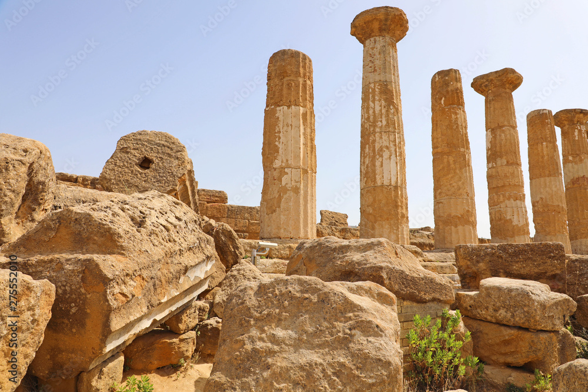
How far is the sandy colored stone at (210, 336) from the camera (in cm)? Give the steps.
Edges: (212, 317), (206, 354)
Physical span ≈ 38.0 cm
Span in pixels = √((212 − 206)² + (354 − 317)²) = 37 px
Focal length ≈ 420 px
Depth = focal length × physical span ÷ span in pixels = 420 × 38.0 ÷ 37 = 431.4 cm
